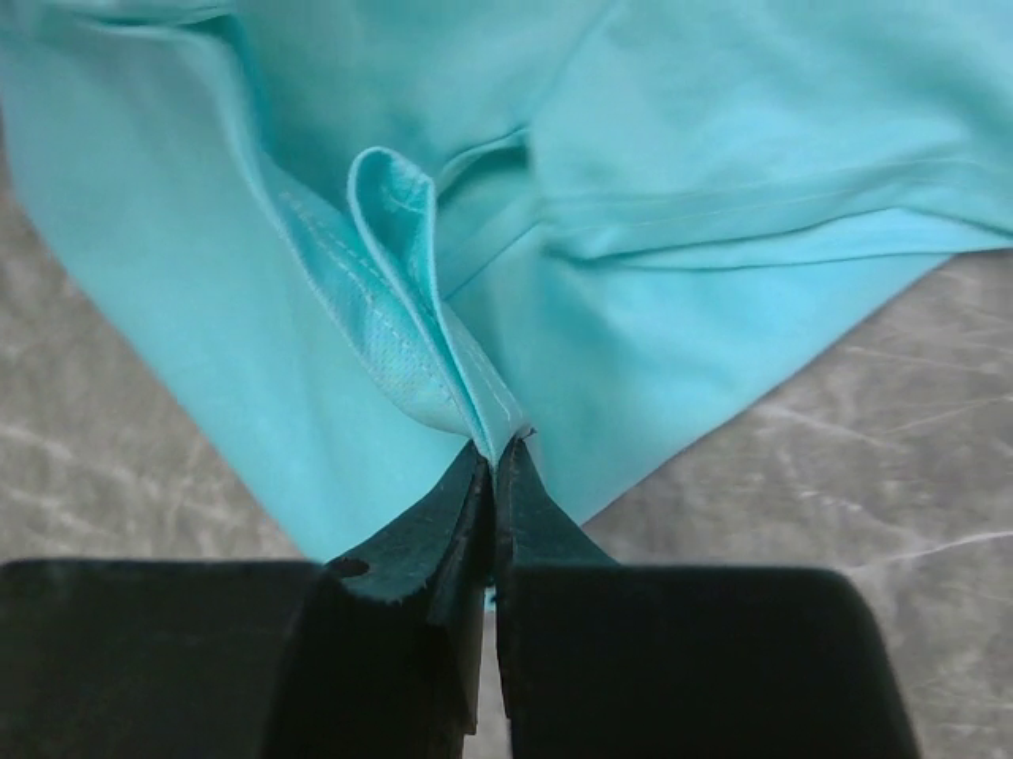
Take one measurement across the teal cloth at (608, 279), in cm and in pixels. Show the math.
Real span ≈ 30.9 cm
Edge pixels: (76, 279), (915, 279)
Span in the image = 915 - 76 = 839 px
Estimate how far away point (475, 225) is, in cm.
21.3
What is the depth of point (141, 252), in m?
0.238
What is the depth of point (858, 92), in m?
0.184
